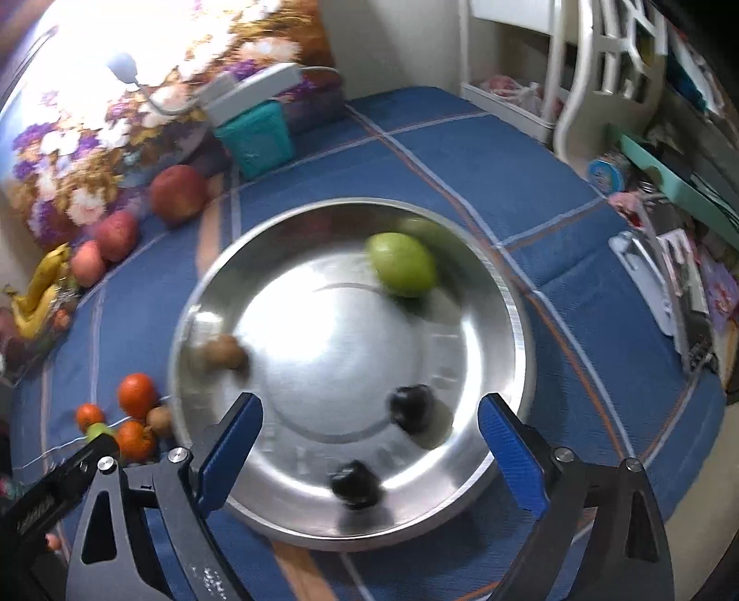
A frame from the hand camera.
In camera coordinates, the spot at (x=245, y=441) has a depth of 90 mm.
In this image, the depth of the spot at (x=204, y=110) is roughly 209 mm.
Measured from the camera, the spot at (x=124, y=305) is 241 mm away.
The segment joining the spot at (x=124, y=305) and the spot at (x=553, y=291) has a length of 432 mm.
